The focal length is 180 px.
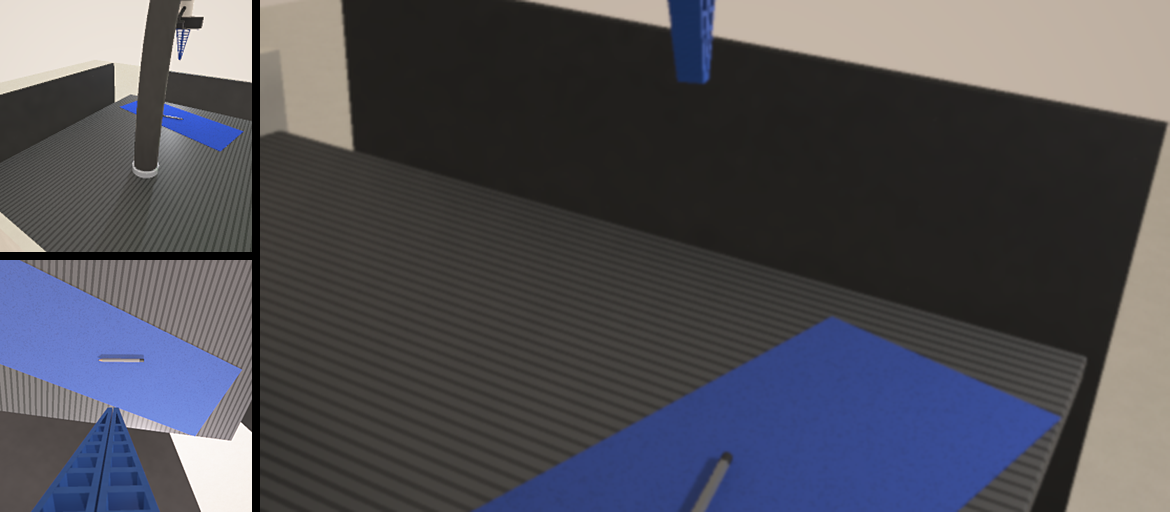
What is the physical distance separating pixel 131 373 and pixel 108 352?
0.08 metres

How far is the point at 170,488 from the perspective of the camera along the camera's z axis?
0.71m

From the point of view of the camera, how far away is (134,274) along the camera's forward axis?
1.182ft

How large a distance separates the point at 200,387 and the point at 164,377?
103 millimetres

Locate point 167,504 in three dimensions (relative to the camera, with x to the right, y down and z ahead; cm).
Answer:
(15.2, 43.7, 64.8)

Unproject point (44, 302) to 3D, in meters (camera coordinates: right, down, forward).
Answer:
(-0.171, -0.176, 0.376)

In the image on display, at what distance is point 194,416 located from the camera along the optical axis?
0.49 metres

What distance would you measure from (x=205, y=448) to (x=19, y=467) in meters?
1.53

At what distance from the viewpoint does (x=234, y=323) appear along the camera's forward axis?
39.9 centimetres

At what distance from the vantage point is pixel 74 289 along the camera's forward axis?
0.37m

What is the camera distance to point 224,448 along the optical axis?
65.14 inches

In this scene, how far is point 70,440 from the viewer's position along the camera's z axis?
2.856 ft

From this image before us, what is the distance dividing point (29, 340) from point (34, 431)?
2.053ft

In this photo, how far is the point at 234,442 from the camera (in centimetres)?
163.2

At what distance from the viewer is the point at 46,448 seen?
0.80 meters

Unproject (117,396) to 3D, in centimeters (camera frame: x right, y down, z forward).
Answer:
(-2.2, 2.6, 46.2)
